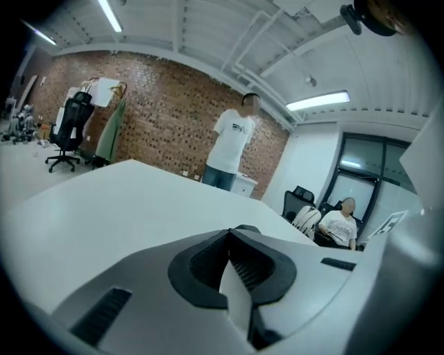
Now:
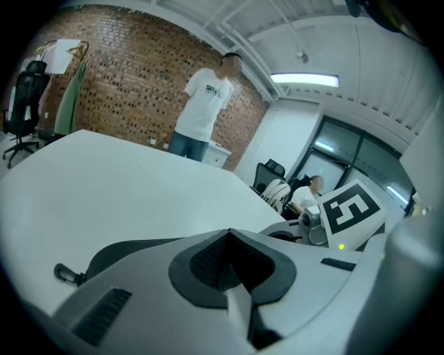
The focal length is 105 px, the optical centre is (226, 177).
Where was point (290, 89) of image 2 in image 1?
[306, 114]
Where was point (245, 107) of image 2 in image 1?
[267, 138]
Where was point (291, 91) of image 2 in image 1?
[307, 115]
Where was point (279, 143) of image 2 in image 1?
[305, 168]
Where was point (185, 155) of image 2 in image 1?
[215, 186]
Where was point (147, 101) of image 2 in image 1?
[180, 138]
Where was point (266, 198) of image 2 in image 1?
[297, 226]
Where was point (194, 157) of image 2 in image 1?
[223, 187]
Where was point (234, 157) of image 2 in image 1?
[261, 186]
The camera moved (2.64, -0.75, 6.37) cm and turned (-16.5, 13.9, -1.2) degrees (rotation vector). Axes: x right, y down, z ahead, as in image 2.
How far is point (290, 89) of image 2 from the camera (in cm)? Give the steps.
Same point in image 1: (306, 114)
Lens distortion: too large to triangulate
Estimated depth ~ 186.5 cm
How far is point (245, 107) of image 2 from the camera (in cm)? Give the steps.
Same point in image 1: (267, 138)
Lens distortion: too large to triangulate
Estimated depth ~ 213.0 cm
